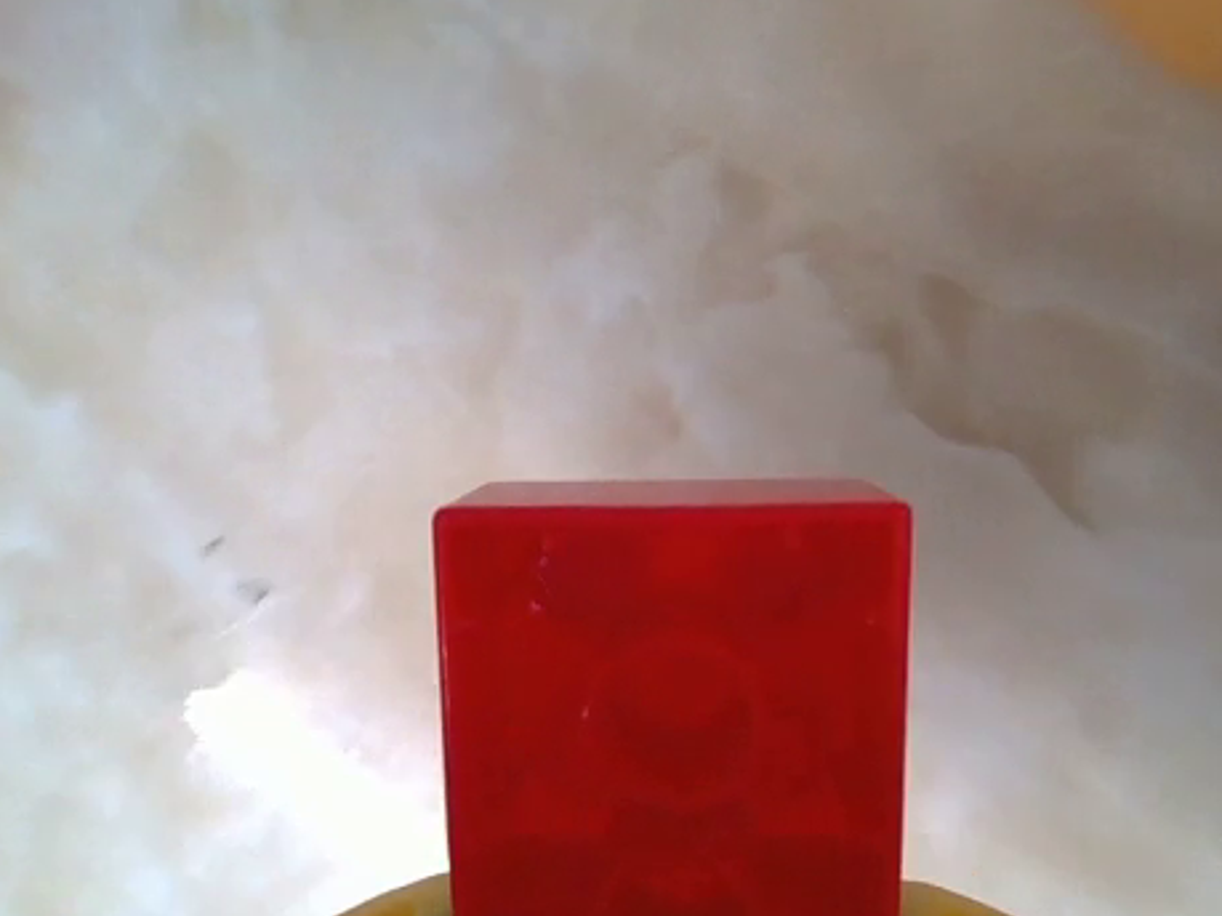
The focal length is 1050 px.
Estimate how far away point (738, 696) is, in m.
0.068
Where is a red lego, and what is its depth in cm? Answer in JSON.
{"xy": [677, 656], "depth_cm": 6.8}
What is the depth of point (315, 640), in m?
0.173
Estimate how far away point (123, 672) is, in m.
0.176
